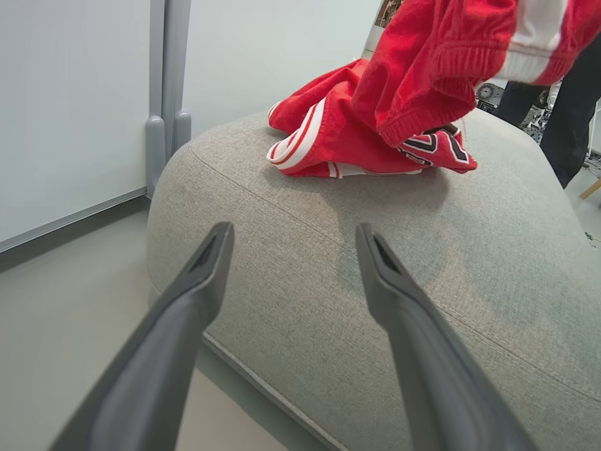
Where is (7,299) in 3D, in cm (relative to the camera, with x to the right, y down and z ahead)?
(-46.4, 11.9, 44.9)

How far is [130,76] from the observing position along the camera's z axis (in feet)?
1.610

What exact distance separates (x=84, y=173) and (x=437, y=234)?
0.560 metres

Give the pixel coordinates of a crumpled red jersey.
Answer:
(317, 140)

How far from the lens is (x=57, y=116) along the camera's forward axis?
0.422 m

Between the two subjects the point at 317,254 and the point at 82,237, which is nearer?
the point at 317,254

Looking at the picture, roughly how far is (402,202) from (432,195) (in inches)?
1.85

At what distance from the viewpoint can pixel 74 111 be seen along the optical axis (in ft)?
1.445

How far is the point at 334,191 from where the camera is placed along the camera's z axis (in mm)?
315

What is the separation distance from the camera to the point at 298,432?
0.446m

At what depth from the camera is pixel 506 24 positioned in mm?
141

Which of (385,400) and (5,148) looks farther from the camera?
(5,148)

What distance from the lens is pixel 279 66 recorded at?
33.20 inches

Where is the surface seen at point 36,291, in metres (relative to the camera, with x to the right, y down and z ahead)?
(-0.436, 0.110, 0.477)

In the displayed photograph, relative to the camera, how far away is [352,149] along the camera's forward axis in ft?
0.939

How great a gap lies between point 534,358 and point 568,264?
5.51 inches

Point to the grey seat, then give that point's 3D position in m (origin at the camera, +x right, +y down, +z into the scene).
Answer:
(448, 282), at (0.129, 0.049, 0.271)

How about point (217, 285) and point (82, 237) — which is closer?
point (217, 285)

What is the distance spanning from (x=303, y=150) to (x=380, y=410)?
0.251 m
